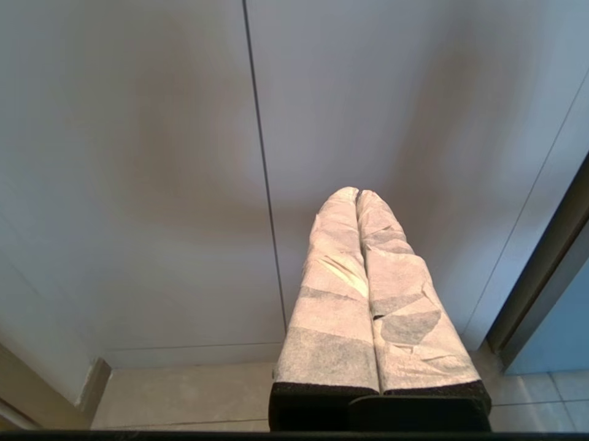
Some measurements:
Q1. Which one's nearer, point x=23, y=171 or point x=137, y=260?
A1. point x=23, y=171

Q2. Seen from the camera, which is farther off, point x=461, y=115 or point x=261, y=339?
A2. point x=261, y=339

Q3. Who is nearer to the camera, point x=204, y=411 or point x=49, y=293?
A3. point x=49, y=293

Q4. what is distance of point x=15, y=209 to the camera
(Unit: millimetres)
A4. 693 millimetres

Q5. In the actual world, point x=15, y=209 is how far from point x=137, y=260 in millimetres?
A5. 213 millimetres

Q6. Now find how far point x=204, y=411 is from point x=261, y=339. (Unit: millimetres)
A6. 249 millimetres

